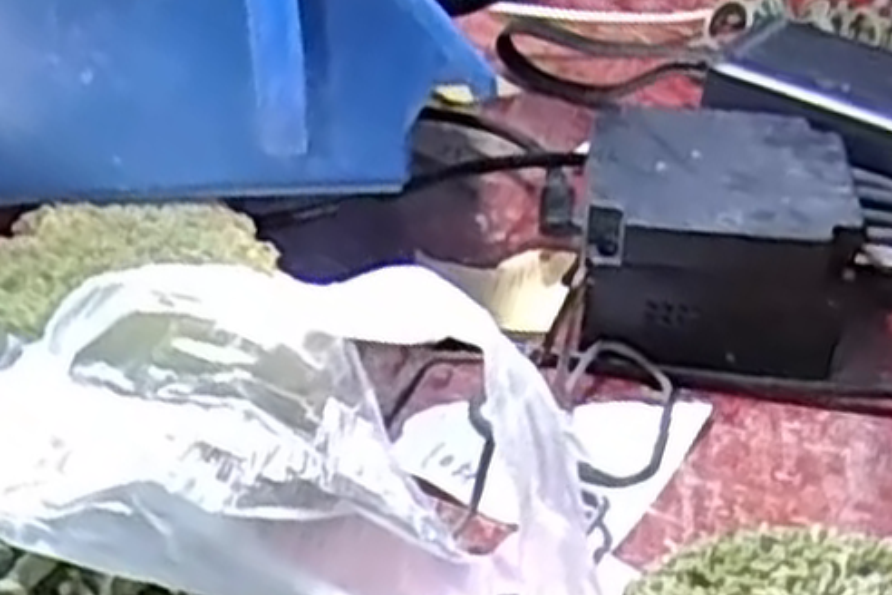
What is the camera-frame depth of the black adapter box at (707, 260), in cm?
41.6
